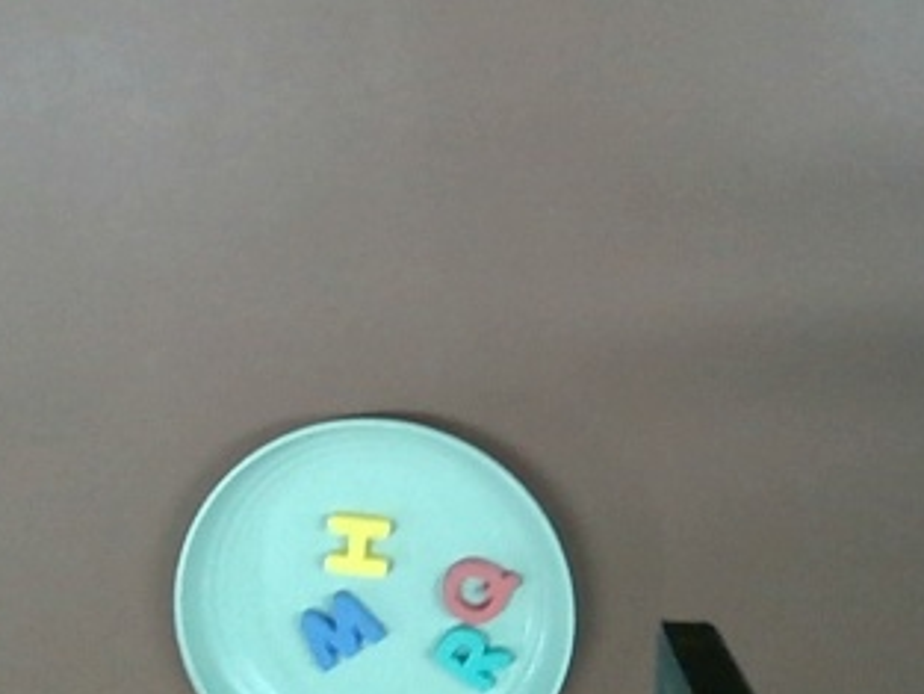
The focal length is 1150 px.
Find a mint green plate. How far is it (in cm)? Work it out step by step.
Location: (414, 482)
Endpoints: (175, 609), (574, 609)
Apparent size = 574 - 175 = 399 px
Physical size ≈ 19.9 cm
Distance = focal length * physical size / apparent size = 1150 * 19.9 / 399 = 57.4 cm
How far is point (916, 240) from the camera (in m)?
0.553
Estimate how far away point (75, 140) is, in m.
0.577
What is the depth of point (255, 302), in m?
0.580
